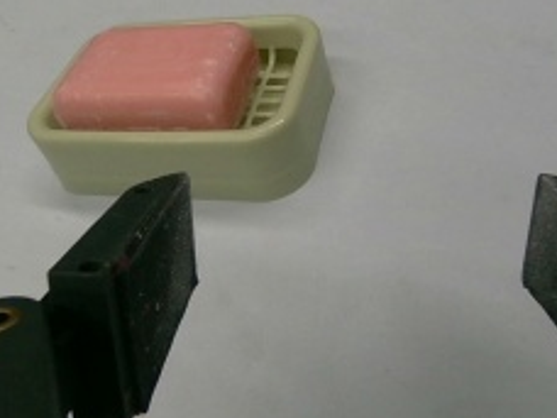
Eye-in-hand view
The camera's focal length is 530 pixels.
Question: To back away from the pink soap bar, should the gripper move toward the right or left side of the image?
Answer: Right.

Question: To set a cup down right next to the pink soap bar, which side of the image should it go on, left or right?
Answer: Left.

